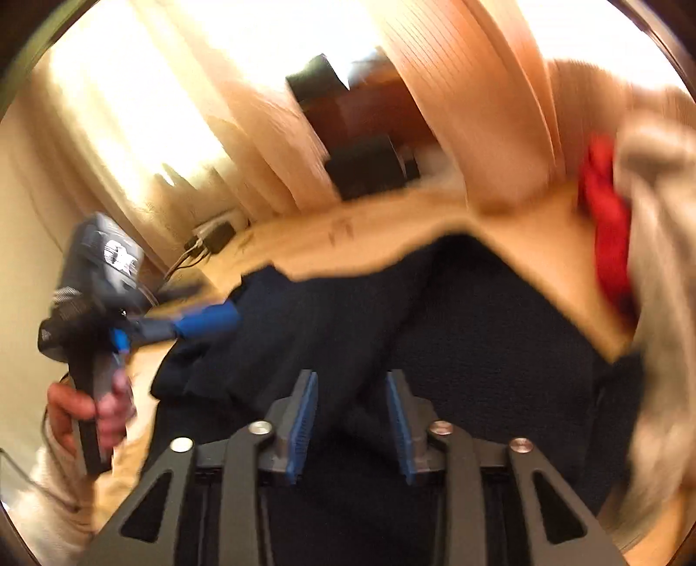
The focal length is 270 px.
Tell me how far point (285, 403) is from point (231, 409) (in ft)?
0.405

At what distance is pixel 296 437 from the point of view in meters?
0.076

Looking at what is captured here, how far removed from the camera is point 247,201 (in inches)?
17.81

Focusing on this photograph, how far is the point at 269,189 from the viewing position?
1.293ft

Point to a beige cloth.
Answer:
(653, 305)

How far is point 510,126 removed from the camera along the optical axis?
6.87 inches

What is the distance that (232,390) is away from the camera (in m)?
0.178

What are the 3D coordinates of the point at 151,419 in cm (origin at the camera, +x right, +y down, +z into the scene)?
(-27.2, 15.3, 26.5)

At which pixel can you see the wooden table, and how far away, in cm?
(522, 244), 19.9 cm

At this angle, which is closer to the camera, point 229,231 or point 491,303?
point 491,303

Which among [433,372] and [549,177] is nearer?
[433,372]

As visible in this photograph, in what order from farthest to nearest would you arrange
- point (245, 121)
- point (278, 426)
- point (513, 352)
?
1. point (245, 121)
2. point (513, 352)
3. point (278, 426)

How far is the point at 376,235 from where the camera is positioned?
29.7 centimetres

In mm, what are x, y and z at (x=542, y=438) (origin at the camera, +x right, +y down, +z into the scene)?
(83, 57, 84)

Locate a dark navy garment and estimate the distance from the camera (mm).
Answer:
(392,322), 174 mm

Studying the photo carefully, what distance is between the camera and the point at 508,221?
0.735 ft

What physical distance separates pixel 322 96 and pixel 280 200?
0.200m

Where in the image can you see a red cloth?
(609, 227)

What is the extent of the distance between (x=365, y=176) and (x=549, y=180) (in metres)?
0.234

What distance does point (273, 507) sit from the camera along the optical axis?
0.437 ft
